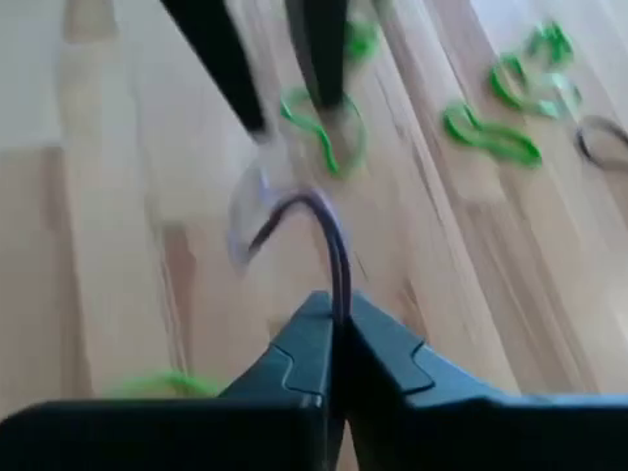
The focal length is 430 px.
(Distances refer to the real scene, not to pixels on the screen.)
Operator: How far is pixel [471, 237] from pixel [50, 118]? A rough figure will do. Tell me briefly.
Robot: The Euclidean distance from pixel [471, 237] to pixel [50, 118] measures 259 mm.
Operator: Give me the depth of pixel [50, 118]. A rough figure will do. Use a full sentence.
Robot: Seen from the camera, pixel [50, 118] lies at a depth of 231 mm.
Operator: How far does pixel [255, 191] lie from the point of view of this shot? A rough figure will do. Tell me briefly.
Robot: The range from the camera to pixel [255, 191] is 247 mm.
